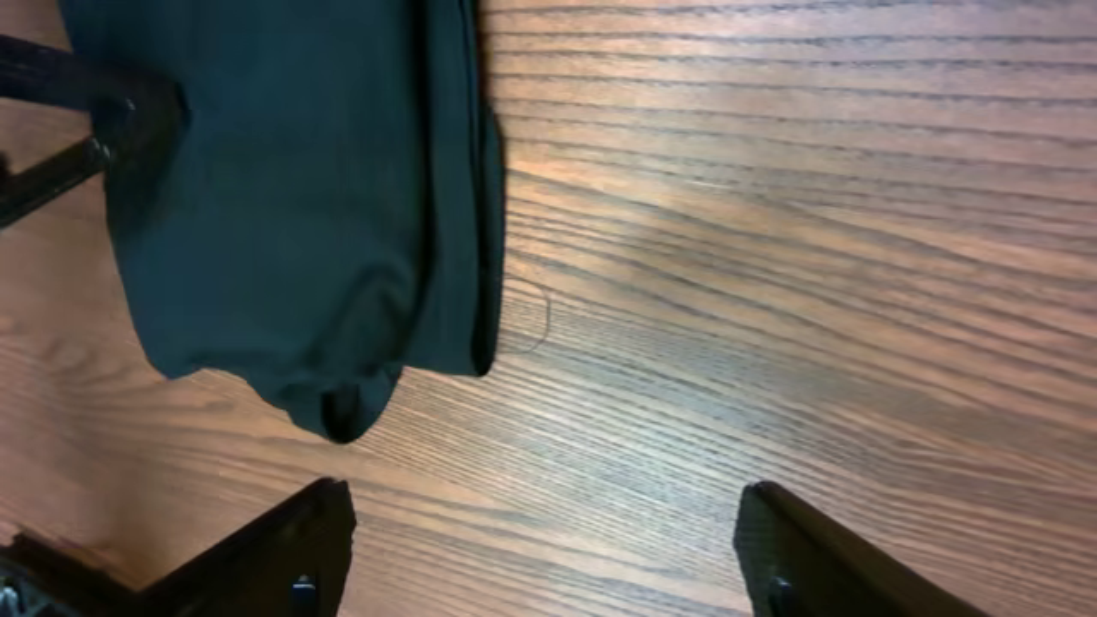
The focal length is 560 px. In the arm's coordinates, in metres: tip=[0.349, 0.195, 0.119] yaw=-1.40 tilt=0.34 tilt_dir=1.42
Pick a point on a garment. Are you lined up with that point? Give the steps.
Garment: at (305, 239)
Going straight down, the gripper lands at: (654, 297)
Error right in the picture ≈ -0.152 m
Error up in the picture ≈ 0.014 m
Picture right, in the arm's axes = (cos(yaw), sin(yaw)) = (cos(-1.40), sin(-1.40)) = (0.170, -0.985)
Picture up, in the arm's axes = (-sin(yaw), cos(yaw)) = (0.985, 0.170)
Move = error right · picture right + error up · picture up = -0.152 · (0.170, -0.985) + 0.014 · (0.985, 0.170) = (-0.012, 0.152) m
New position = tip + move = (0.349, 0.195) + (-0.012, 0.152) = (0.337, 0.347) m
Distance to move = √((-0.012)² + 0.152²) = 0.152 m
Lined up (within 0.02 m)? 0.152 ≥ 0.02, so no
